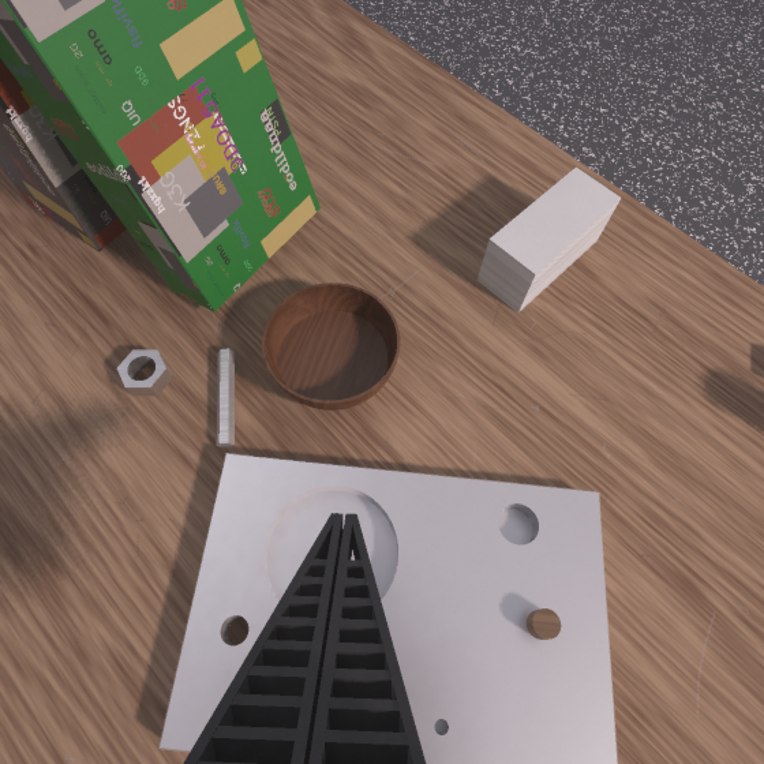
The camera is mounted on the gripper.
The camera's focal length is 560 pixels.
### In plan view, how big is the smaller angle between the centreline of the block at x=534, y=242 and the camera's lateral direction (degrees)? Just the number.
44

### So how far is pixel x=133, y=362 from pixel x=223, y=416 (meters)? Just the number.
0.042

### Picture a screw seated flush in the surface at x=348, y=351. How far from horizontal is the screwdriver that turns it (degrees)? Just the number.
90

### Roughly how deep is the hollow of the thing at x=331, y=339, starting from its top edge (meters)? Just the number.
0.014

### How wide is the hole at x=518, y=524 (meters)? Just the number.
0.014

